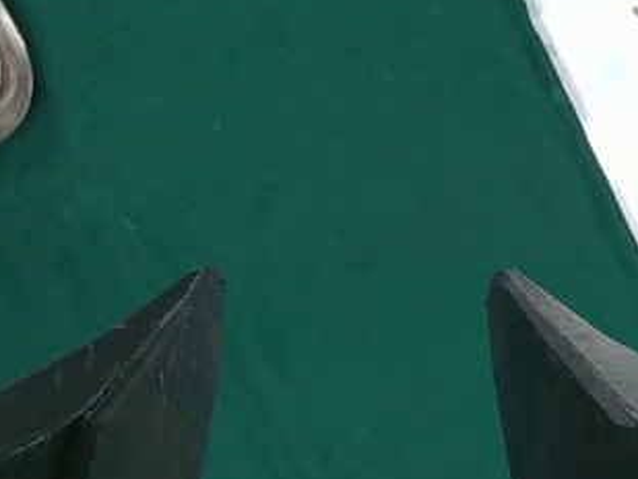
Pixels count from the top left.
Please compare the surface at <50, 271> and the surface at <288, 81> and say which is nearer to the camera. the surface at <288, 81>
Could you figure out which of the surface at <203, 147> and the surface at <139, 345> is farther away? the surface at <203, 147>
What is the true 3D distance from the surface at <203, 147> to the surface at <42, 89>? Report lengths in centimetres. 7.1 cm
What's the z-distance of the surface at <42, 89> from the camera? Report lengths in centimetres. 33.6 cm
The surface at <288, 81> from the surface at <139, 275>, distance? Report lengths in centimetres. 11.1 cm
How far is the surface at <110, 110> from me, looking through this camera? Report lengths in centimetres. 33.5 cm
